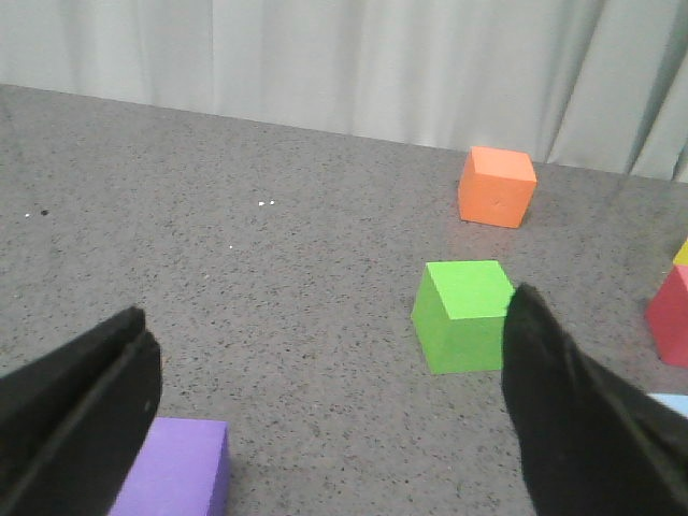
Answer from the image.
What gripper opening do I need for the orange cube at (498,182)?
Around 7.7 cm
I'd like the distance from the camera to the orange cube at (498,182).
Around 53.6 cm
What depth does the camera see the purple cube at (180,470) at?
Around 26.5 cm
